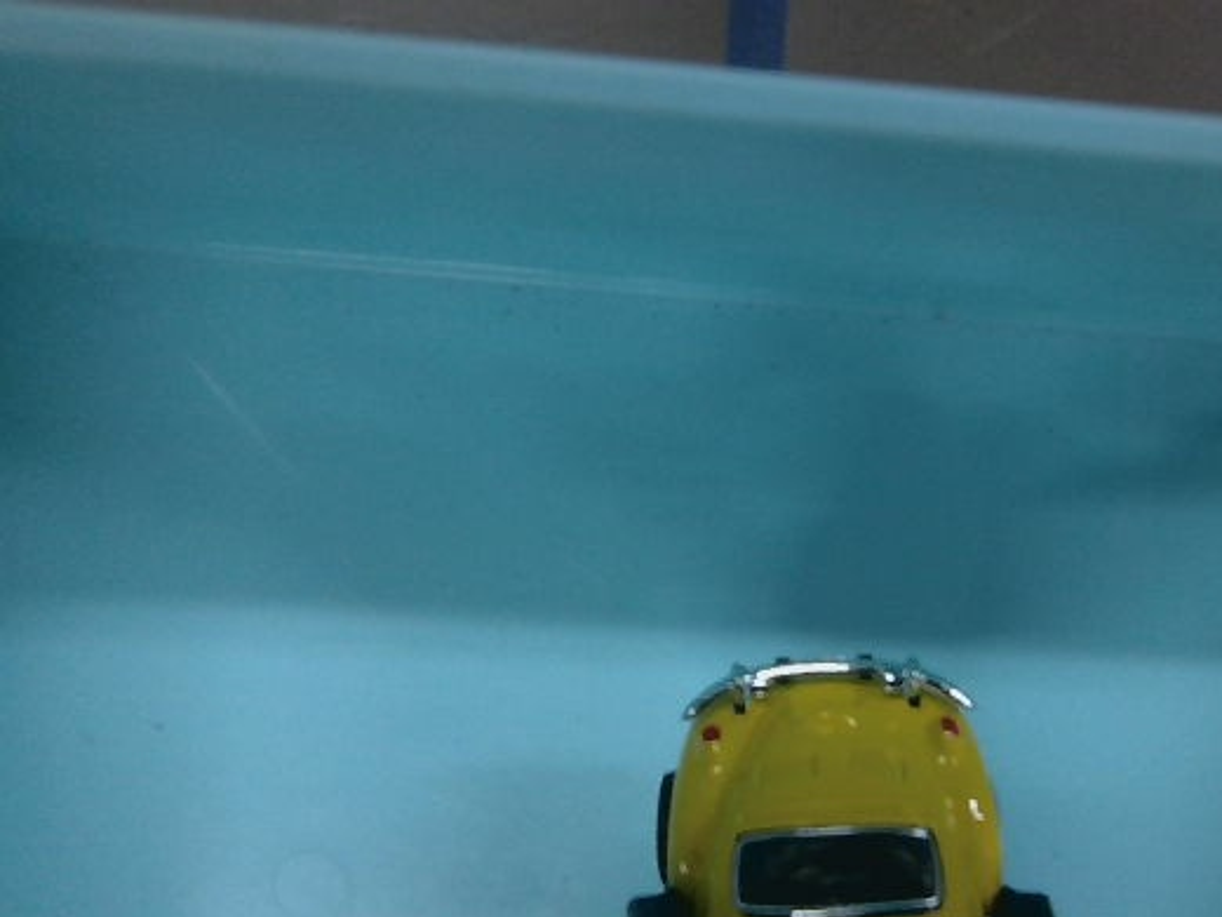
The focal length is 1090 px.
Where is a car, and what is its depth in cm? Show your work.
Location: (828, 906)
Edge pixels: (675, 892), (997, 892)
Apparent size = 997 − 675 = 322 px
True size ≈ 4.3 cm
Distance from the camera = focal length × true size / apparent size = 1090 × 4.3 / 322 = 14.6 cm
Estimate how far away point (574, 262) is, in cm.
17.1
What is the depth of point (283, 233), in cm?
16.5
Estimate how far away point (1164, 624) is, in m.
0.202
